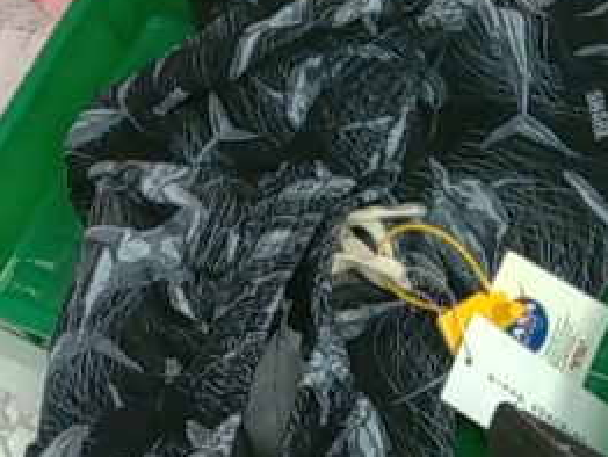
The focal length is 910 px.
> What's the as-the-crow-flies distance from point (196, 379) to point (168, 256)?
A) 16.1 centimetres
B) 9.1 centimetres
B
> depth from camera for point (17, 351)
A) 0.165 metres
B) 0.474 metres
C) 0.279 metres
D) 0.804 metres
B
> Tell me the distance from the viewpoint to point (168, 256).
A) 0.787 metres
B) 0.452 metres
B
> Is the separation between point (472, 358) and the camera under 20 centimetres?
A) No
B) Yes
A
